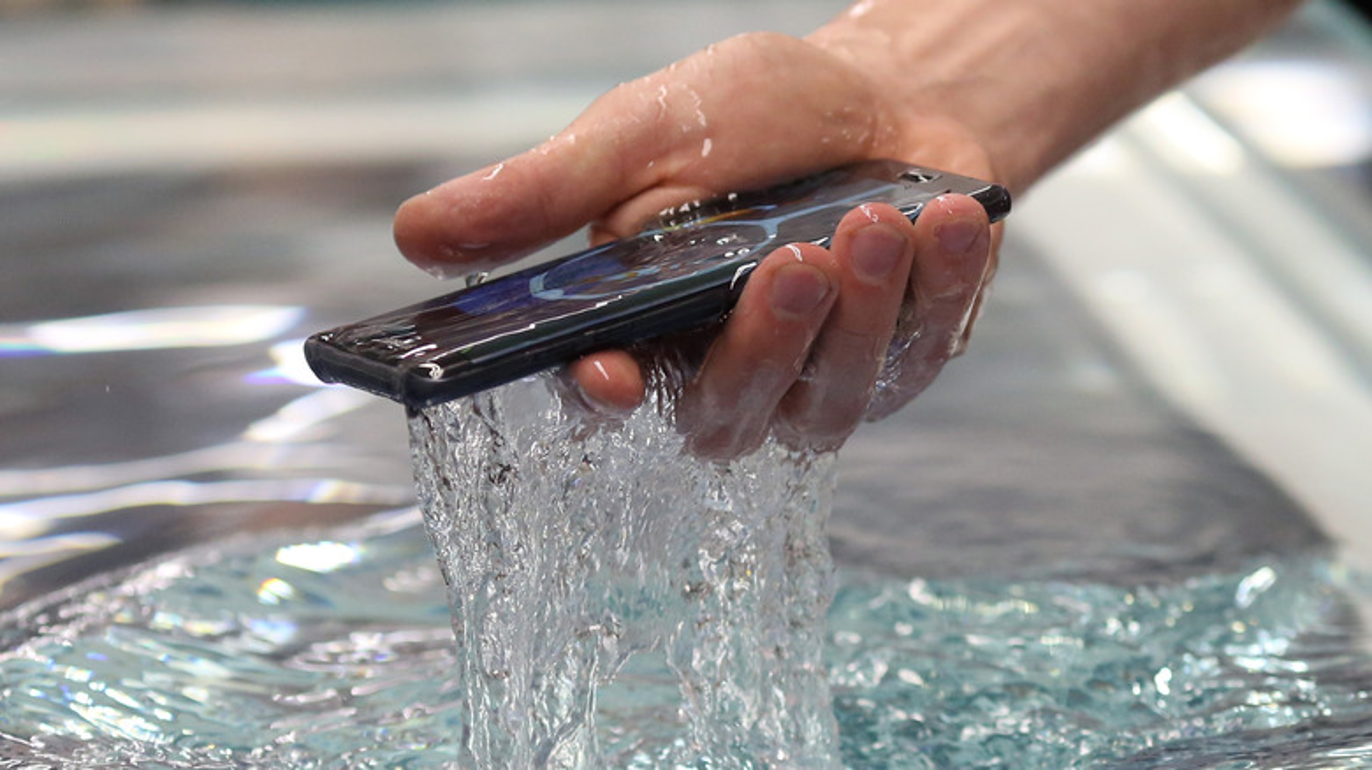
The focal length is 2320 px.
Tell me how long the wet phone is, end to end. 5.9 in.
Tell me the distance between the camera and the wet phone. 19.5 in.
